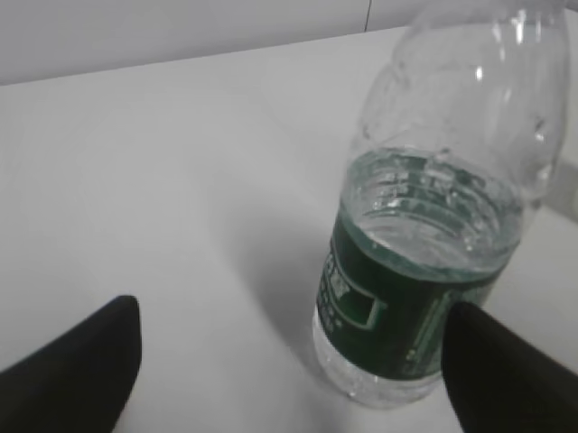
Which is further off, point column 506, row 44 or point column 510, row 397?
point column 506, row 44
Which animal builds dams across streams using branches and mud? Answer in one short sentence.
Beavers build dams across streams.
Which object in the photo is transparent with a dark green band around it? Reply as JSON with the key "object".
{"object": "bottle"}
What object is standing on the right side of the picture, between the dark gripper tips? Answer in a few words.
A clear bottle
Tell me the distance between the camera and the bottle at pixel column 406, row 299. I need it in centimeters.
13.3
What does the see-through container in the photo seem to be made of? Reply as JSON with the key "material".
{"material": "plastic"}
